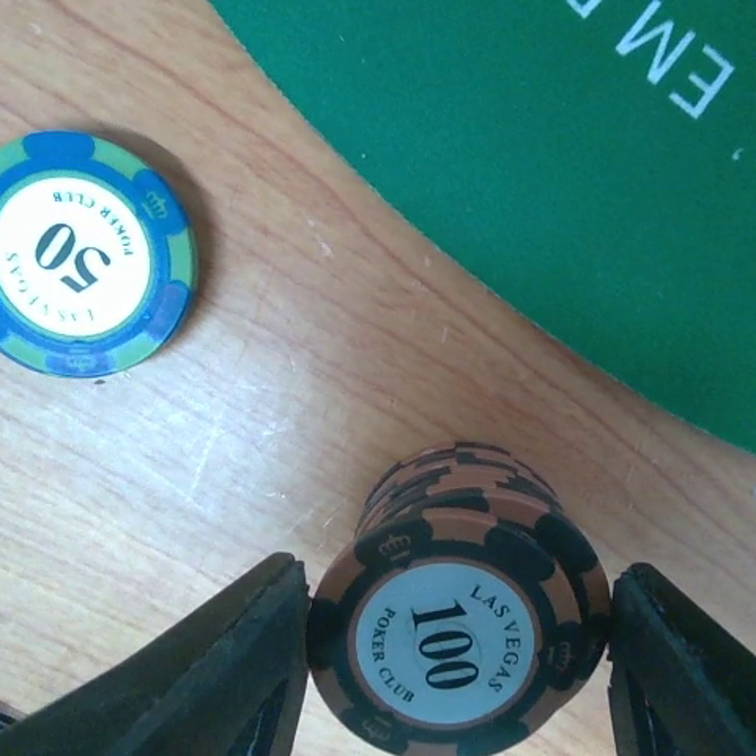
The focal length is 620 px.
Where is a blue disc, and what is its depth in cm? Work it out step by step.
Pixel: (74, 244)
Opposite edges: (75, 133), (75, 375)
Apparent size = 375 - 133 = 242 px
Real size ≈ 3.9 cm
Depth = focal length × real size / apparent size = 620 × 3.9 / 242 = 10.0 cm
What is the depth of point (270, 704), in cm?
8.1
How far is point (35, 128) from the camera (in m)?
0.103
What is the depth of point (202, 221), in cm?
10.6
